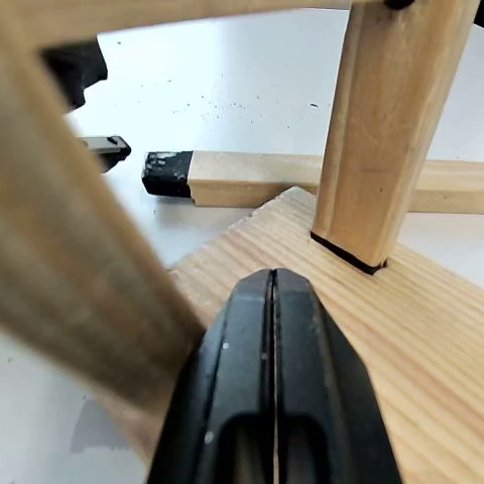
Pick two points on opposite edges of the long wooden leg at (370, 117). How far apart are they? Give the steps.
Physical size ≈ 3.8 cm
Edges: (334, 105), (431, 138)
Apparent size = √((431 − 334)² + (138 − 105)²) = 102 px
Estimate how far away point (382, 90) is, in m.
0.10
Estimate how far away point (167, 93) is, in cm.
30.9
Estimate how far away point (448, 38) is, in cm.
8.7
